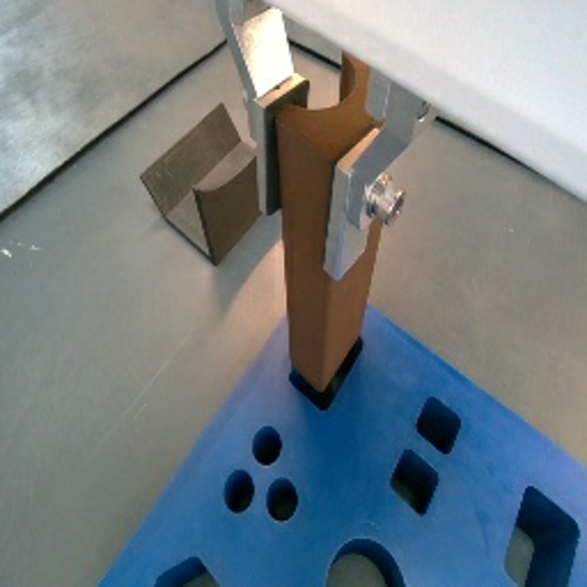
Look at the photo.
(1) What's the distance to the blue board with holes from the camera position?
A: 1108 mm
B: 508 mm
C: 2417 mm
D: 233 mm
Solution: D: 233 mm
